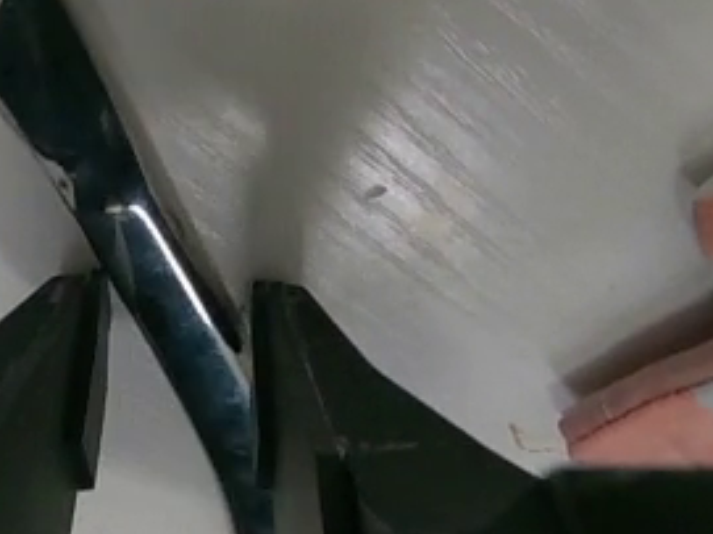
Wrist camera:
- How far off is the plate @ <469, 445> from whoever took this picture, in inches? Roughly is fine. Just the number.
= Not in the image
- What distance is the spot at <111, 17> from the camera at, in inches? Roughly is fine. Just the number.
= 4
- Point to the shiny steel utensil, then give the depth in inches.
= <161, 269>, 6 inches
